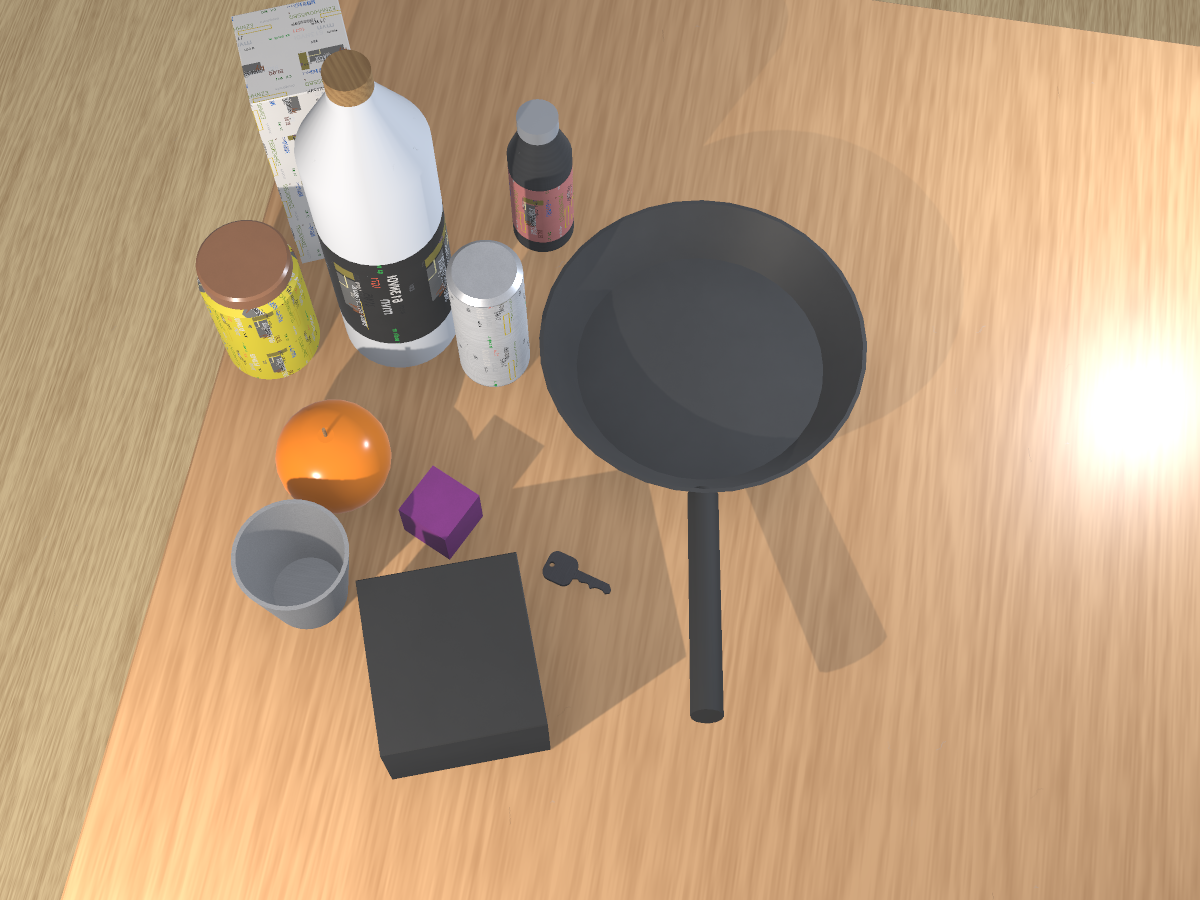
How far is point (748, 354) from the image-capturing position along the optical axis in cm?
125.5

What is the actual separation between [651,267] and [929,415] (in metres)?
0.241

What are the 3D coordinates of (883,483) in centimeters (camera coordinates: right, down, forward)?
(20.8, 2.5, 121.8)

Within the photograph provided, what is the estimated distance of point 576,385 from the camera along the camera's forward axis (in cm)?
124.1

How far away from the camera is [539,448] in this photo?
48.38 inches

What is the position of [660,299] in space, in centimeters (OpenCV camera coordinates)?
(4.6, -11.6, 127.4)

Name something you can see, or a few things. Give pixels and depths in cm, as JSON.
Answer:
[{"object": "key", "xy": [570, 572], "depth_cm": 118.7}, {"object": "bottle", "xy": [377, 213], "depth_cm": 105.4}]

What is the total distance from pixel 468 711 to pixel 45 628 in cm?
89.8

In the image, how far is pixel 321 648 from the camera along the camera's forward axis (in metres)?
1.168

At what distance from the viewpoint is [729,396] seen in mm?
1241

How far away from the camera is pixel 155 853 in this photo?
3.647ft

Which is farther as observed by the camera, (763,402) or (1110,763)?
(763,402)

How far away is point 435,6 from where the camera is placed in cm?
138.8

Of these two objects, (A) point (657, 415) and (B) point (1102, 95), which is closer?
(A) point (657, 415)

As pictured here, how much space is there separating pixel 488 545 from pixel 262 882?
27.9 cm

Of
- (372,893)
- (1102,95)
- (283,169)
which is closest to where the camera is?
(372,893)

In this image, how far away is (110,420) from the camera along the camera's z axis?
190.8 cm

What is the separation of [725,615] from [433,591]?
21.3 centimetres
